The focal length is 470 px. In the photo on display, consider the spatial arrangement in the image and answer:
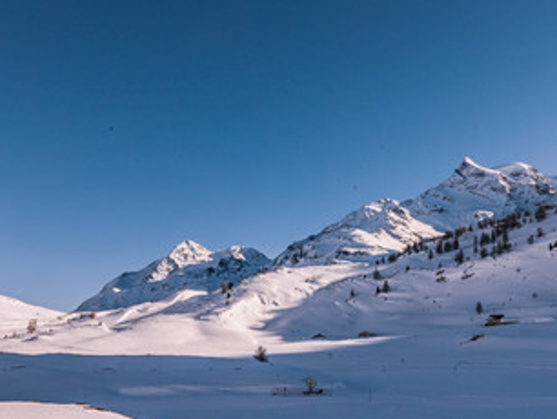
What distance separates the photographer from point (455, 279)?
56982mm

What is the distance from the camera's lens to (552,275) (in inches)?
2008

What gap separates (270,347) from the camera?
4414cm

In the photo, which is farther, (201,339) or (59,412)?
(201,339)

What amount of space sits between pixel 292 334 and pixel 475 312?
2056 cm

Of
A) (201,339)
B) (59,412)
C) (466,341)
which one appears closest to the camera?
(59,412)

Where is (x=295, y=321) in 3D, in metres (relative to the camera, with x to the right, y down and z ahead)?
(2.38, 14.16, 56.41)

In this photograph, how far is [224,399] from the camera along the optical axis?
24846mm

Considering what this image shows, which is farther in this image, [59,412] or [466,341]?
[466,341]

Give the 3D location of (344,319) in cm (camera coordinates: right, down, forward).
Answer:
(814, 1349, 5416)

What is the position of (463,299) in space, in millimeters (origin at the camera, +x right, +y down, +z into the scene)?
(21564, 10730, 51504)

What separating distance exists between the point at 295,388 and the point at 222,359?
34.1 feet

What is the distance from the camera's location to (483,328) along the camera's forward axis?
1477 inches

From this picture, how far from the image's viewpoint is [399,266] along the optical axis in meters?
68.9

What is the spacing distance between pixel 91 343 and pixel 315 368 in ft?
83.9

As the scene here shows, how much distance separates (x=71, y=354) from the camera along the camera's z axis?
131 feet

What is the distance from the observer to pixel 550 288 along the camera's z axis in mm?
48488

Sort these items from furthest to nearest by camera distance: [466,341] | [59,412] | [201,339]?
[201,339] → [466,341] → [59,412]

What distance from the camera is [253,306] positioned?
6225 cm

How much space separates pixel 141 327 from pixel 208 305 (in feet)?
50.6

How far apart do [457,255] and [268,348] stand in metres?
35.9

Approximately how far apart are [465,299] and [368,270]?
82.1 ft
